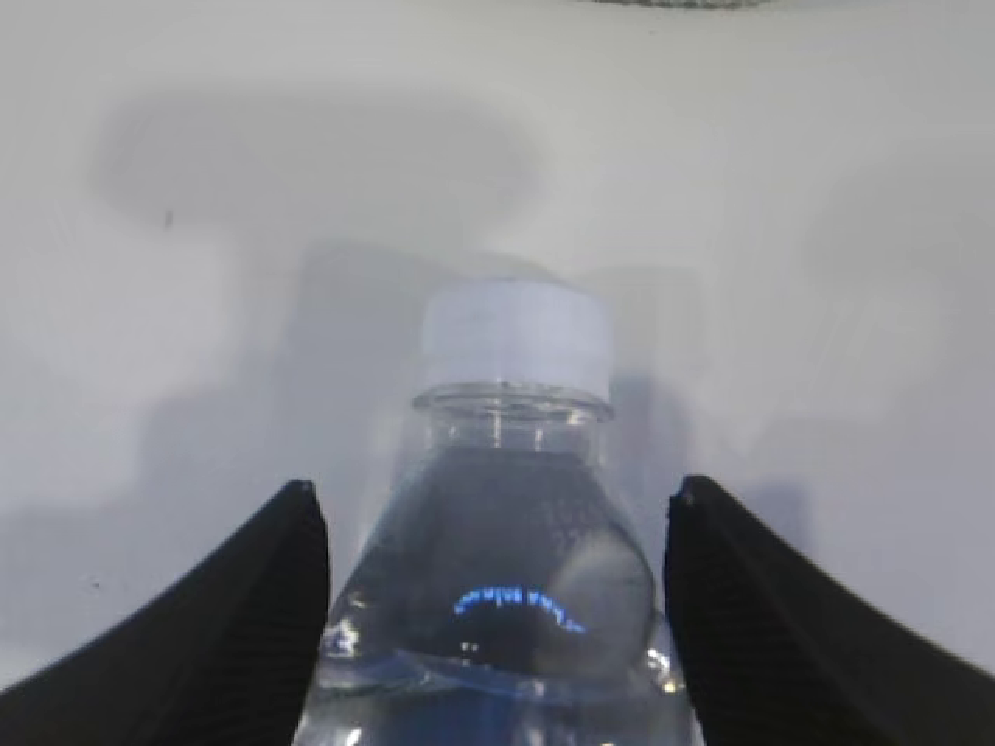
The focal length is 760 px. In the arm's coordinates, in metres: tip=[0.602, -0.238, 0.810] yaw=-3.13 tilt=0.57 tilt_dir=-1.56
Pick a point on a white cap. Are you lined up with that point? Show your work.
White cap: at (492, 330)
Going straight down, the gripper lands at: (491, 495)
Offset right in the image ≈ 0.000 m
Offset up in the image ≈ 0.026 m
Image right, in the arm's axes = (cos(yaw), sin(yaw)) = (cos(-3.13), sin(-3.13)) = (-1.000, -0.012)
Image up, in the arm's axes = (-sin(yaw), cos(yaw)) = (0.012, -1.000)
Move = offset right × image right + offset up × image up = 0.000 × (-1.000, -0.012) + 0.026 × (0.012, -1.000) = (0.000, -0.026) m
Goal = tip + move = (0.602, -0.238) + (0.000, -0.026) = (0.602, -0.264) m
Length of the move = √(0.000² + (-0.026)²) = 0.026 m
Lined up (within 0.02 m)? 0.026 ≥ 0.02, so no
